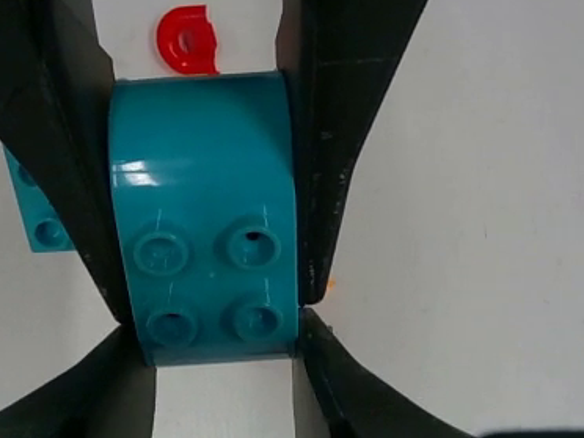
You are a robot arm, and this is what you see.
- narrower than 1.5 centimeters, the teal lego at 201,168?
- No
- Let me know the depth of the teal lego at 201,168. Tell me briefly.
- From the viewpoint of this photo, the teal lego at 201,168 is 108 millimeters away.
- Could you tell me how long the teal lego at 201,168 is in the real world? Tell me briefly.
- Taking its longest dimension, the teal lego at 201,168 measures about 56 millimeters.
